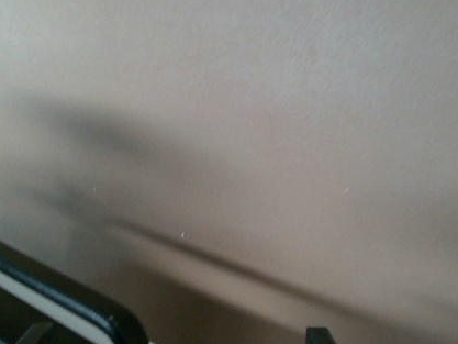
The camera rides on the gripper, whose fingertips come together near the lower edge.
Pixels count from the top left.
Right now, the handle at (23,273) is 7.7 cm from the gripper tips.
